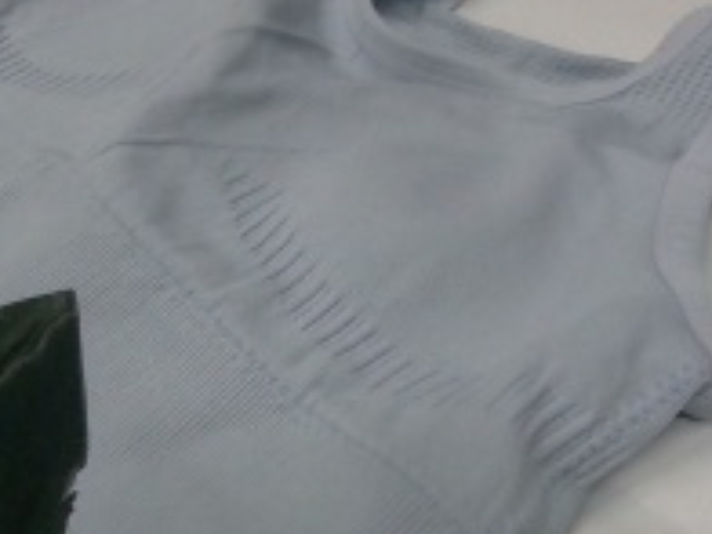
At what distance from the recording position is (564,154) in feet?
0.823

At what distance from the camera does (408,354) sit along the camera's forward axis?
190 mm

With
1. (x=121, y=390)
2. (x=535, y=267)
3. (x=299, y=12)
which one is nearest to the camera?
(x=121, y=390)

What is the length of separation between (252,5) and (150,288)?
13.4 cm

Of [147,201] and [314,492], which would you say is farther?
[147,201]

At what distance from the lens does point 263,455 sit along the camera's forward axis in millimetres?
168

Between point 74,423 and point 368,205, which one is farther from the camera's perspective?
point 368,205

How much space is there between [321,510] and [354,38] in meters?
0.201

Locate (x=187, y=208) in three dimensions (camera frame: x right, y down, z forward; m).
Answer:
(-0.047, -0.016, 0.217)

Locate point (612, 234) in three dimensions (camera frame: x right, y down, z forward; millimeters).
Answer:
(70, -9, 221)

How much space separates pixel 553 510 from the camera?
16.1 cm

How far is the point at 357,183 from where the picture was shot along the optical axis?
0.238m

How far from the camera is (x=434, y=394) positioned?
0.594 ft

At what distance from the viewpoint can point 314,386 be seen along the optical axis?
0.181 meters

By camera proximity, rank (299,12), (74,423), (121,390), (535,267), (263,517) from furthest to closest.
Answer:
(299,12) > (535,267) > (121,390) > (263,517) > (74,423)

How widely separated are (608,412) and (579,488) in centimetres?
1.9

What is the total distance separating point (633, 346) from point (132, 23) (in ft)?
0.705

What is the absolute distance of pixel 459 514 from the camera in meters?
0.156

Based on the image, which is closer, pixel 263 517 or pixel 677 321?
pixel 263 517

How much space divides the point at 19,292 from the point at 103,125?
0.206ft

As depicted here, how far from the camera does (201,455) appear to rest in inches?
6.62

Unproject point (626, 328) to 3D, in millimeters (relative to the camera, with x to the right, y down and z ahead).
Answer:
(65, 15, 193)

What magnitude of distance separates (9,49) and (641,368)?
0.813 feet
